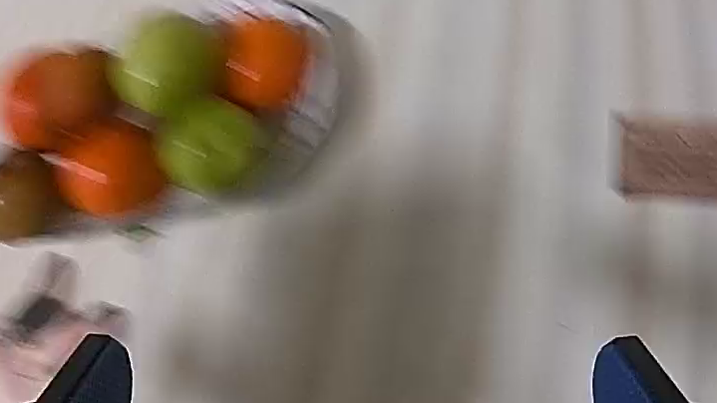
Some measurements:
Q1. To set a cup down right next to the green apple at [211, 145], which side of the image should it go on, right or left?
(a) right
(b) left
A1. b

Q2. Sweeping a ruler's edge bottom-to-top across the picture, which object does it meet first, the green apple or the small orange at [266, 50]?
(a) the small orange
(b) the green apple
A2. b

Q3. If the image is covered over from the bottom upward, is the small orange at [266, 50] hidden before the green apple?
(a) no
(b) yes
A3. a

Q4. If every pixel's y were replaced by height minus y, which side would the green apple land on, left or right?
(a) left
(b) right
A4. a

